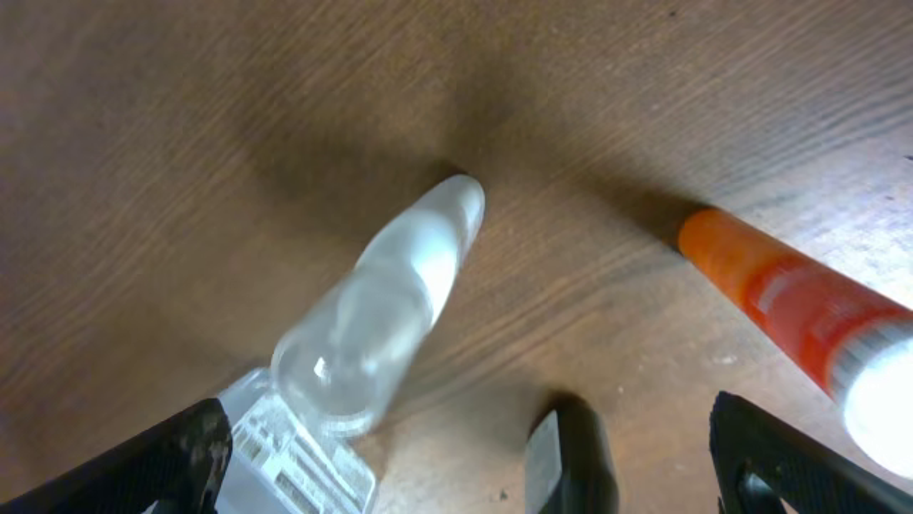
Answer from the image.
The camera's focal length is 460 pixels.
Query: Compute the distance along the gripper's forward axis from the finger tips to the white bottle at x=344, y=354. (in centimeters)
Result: Approximately 2.3 cm
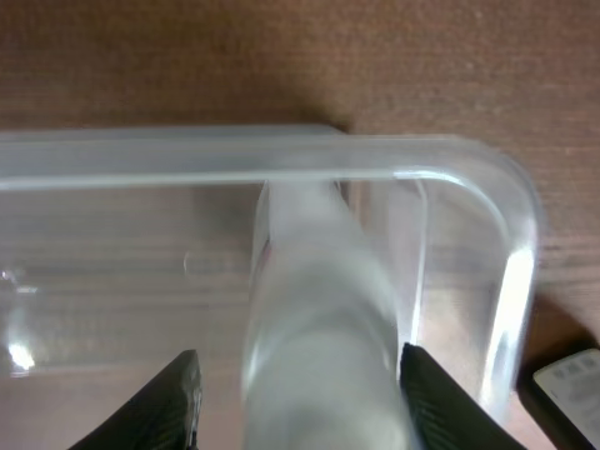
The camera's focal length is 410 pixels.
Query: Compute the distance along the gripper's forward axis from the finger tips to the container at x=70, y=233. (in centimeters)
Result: Approximately 8.2 cm
